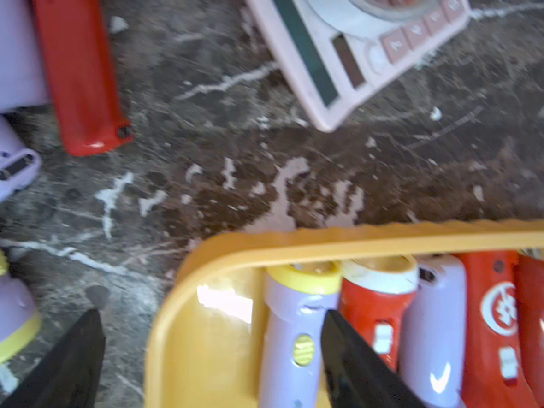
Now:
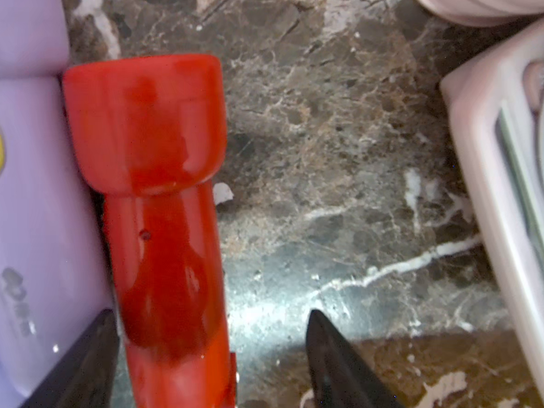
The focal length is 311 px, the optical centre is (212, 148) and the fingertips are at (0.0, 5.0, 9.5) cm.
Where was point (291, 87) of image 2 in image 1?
out of view
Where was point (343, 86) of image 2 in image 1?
out of view
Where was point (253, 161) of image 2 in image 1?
[136, 2]
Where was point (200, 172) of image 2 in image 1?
out of view
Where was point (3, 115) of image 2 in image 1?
out of view
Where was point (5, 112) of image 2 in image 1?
out of view
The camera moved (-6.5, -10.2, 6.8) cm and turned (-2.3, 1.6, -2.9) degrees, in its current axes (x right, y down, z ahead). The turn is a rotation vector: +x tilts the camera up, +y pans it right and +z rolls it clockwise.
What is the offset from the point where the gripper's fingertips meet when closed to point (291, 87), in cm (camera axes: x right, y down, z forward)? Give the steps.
In image 1: out of view, so can't triangulate
Depth ≈ 12.1 cm
Right of the camera ≈ 3.1 cm
Down from the camera ≈ -2.2 cm
From the fingertips = (right, down, depth) - fingertips = (3.1, -2.2, 12.1) - (0.0, 5.0, 9.5) = (3.1, -7.2, 2.6) cm
Between the fingers? no
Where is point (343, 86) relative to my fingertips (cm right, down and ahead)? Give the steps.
In image 1: out of view, so can't triangulate
Depth ≈ 12.4 cm
Right of the camera ≈ 5.3 cm
Down from the camera ≈ -2.3 cm
From the fingertips = (right, down, depth) - fingertips = (5.3, -2.3, 12.4) - (0.0, 5.0, 9.5) = (5.3, -7.3, 2.9) cm
Between the fingers? no
